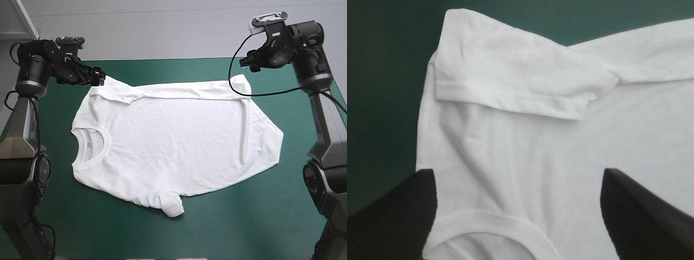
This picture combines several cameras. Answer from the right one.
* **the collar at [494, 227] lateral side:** left
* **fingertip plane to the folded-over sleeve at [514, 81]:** 20.7 centimeters
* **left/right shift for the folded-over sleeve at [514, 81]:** 0.4 centimeters to the left
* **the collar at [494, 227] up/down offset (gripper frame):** 14.1 centimeters down
